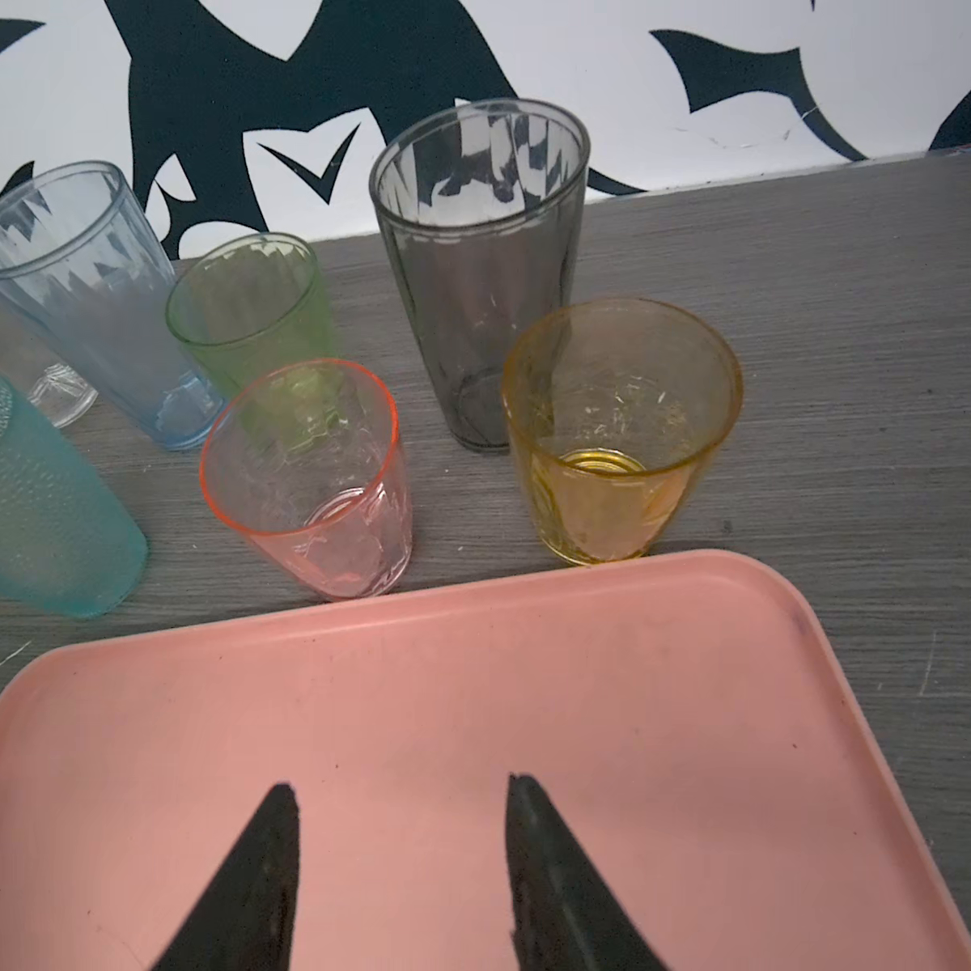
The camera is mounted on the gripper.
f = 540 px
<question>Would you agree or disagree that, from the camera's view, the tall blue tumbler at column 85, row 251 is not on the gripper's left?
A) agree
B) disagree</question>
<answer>B</answer>
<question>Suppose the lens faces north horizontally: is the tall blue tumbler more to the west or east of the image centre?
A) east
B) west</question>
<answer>B</answer>
